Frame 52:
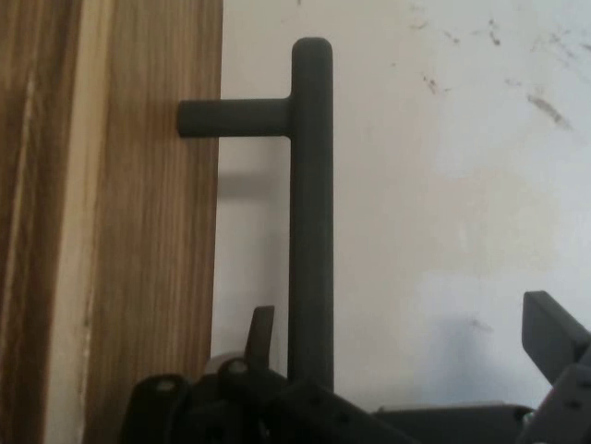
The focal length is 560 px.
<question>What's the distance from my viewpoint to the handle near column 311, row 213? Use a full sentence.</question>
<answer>Seen from the camera, the handle near column 311, row 213 lies at a depth of 18.5 cm.</answer>
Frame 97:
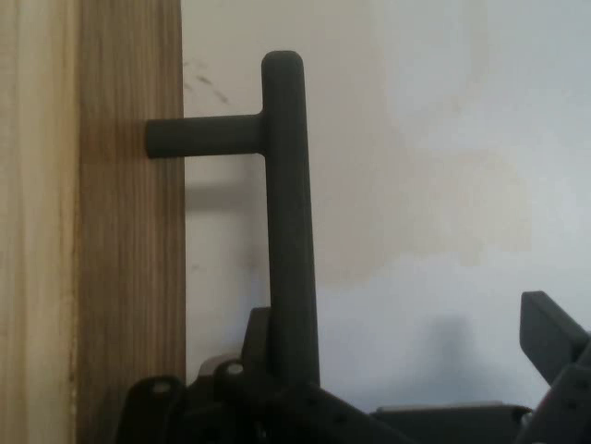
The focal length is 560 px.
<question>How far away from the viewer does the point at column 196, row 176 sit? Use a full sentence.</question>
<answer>The point at column 196, row 176 has a depth from the camera of 26.1 cm.</answer>
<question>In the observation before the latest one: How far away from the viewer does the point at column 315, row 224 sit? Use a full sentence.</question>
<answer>The image puts the point at column 315, row 224 at a depth of 18.4 cm.</answer>
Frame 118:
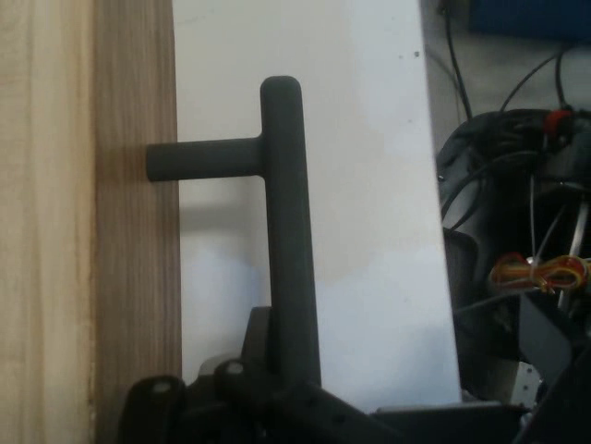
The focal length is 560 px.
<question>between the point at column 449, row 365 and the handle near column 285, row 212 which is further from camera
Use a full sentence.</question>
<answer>When the point at column 449, row 365 and the handle near column 285, row 212 are compared by camera distance, the farther is the point at column 449, row 365.</answer>
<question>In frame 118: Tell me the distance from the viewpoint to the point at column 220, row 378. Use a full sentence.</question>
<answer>The depth at the point at column 220, row 378 is 12.4 cm.</answer>
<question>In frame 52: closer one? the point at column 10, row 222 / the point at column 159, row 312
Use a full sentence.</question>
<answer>Checking the point at column 10, row 222 against the point at column 159, row 312, the one with less depth is the point at column 10, row 222.</answer>
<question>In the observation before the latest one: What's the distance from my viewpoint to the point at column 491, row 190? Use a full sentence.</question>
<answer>The camera sees the point at column 491, row 190 at a depth of 25.5 cm.</answer>
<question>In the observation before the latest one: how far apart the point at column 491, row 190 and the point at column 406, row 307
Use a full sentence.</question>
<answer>The point at column 491, row 190 and the point at column 406, row 307 are 6.6 cm apart.</answer>
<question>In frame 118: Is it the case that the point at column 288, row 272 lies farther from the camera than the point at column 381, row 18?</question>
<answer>No</answer>
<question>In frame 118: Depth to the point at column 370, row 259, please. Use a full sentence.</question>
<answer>The z-distance from the camera to the point at column 370, row 259 is 26.3 cm.</answer>
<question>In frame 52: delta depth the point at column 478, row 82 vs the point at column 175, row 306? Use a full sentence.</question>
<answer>The depth of the point at column 478, row 82 exceeds that of the point at column 175, row 306 by 6.2 cm.</answer>
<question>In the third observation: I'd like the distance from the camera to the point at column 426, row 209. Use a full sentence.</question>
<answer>The camera sees the point at column 426, row 209 at a depth of 26.9 cm.</answer>
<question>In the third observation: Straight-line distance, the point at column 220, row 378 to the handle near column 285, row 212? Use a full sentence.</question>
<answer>As the crow flies, the point at column 220, row 378 to the handle near column 285, row 212 is 5.7 cm.</answer>
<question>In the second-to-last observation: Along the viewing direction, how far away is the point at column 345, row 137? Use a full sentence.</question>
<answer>In camera coordinates, the point at column 345, row 137 has a depth of 26.1 cm.</answer>
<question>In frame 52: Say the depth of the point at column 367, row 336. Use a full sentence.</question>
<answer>Measured from the camera, the point at column 367, row 336 is 24.2 cm away.</answer>
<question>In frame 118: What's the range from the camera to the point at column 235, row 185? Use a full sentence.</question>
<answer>The estimated depth of the point at column 235, row 185 from the camera is 26.8 cm.</answer>
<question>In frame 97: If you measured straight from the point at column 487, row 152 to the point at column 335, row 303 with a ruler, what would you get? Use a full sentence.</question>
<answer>The 3D distance between the point at column 487, row 152 and the point at column 335, row 303 comes to 9.9 cm.</answer>
